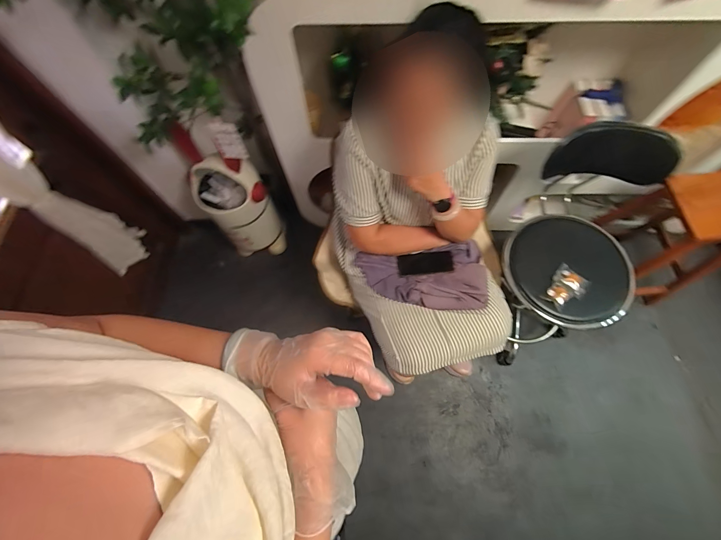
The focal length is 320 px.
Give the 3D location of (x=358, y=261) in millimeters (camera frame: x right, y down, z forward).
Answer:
(-7, -27, 1018)

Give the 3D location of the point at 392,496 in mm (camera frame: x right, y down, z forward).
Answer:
(124, 891, 1265)

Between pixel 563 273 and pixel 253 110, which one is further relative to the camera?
pixel 253 110

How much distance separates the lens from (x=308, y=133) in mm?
1011

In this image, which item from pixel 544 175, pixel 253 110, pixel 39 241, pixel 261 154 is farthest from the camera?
pixel 261 154

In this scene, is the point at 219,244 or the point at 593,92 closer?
the point at 593,92

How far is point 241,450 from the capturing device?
0.251m

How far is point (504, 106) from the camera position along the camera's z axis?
104.1 centimetres

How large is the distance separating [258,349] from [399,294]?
64.8 cm

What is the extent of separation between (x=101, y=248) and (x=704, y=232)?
1.957 meters

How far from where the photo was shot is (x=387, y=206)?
890 millimetres

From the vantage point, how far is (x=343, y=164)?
0.812m

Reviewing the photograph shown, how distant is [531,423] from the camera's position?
1.300 metres

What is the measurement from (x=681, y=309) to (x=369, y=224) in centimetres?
157.1

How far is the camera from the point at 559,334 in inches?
54.31

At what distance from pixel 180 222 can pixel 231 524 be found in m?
1.540

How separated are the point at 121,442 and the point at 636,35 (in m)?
1.593

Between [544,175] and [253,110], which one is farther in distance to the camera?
[253,110]

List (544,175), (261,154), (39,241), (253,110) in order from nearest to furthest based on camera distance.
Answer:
(544,175)
(39,241)
(253,110)
(261,154)

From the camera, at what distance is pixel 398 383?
4.468 ft

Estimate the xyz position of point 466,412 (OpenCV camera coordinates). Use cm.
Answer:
(43.8, 58.7, 132.1)

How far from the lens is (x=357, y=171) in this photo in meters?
0.805

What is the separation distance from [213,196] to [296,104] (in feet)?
1.697
